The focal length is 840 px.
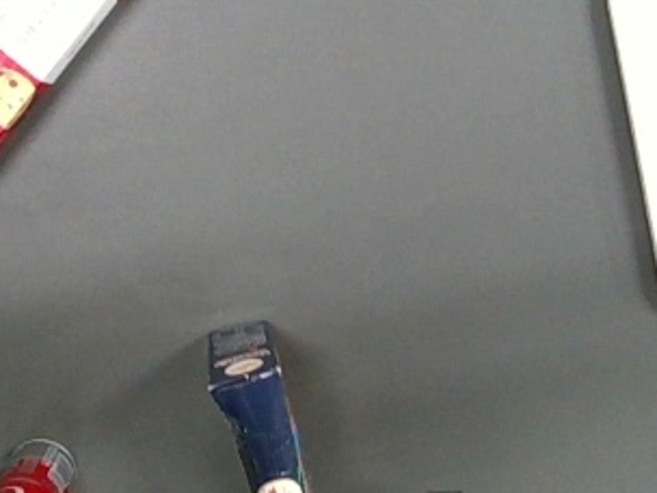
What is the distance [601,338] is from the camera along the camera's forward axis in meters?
0.635

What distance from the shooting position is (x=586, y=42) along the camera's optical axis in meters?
0.591

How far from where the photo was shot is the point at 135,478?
609 millimetres

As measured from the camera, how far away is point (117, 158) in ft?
1.835

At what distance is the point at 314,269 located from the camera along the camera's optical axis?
0.595 meters

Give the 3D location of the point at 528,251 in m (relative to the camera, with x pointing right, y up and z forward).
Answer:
(0.140, -0.003, 0.614)

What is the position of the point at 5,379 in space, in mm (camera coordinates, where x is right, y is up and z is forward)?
(-231, -95, 580)

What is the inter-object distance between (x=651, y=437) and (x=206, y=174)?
385 millimetres

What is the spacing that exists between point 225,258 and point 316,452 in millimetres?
161

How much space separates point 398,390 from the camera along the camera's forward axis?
2.039ft

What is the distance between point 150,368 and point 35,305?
93 mm

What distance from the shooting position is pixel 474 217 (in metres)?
0.603

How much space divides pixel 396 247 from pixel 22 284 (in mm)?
264

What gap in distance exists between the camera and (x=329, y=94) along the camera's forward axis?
0.572 metres

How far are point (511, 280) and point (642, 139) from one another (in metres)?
0.131

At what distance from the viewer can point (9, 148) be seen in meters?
0.546

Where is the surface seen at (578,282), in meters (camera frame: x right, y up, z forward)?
(0.176, -0.025, 0.624)

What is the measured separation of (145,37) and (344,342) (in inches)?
10.00
